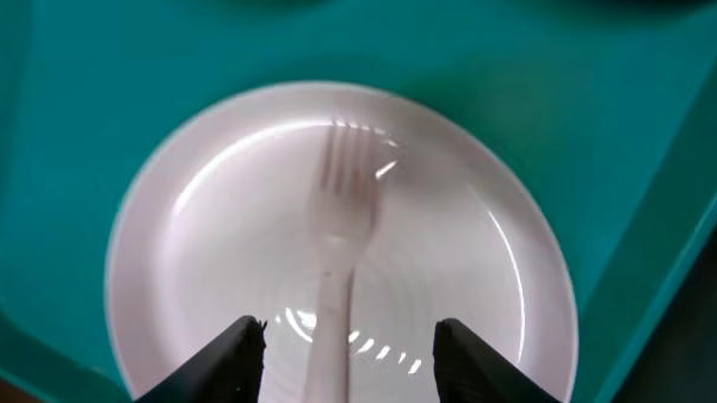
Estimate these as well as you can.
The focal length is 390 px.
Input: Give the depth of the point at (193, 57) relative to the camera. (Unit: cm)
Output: 16.5 cm
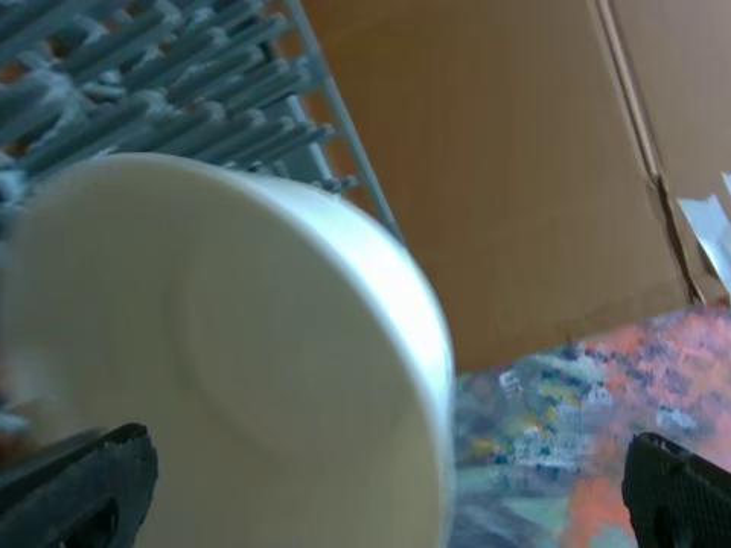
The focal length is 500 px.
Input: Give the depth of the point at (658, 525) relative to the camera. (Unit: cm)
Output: 8.2 cm
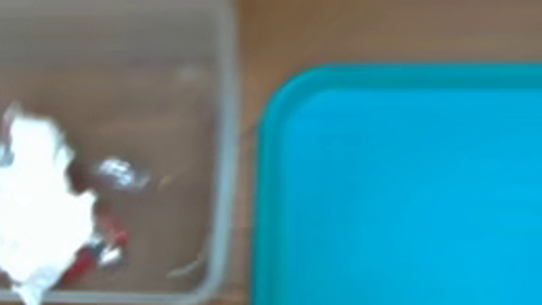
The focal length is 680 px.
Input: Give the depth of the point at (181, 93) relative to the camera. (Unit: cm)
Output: 48.3 cm
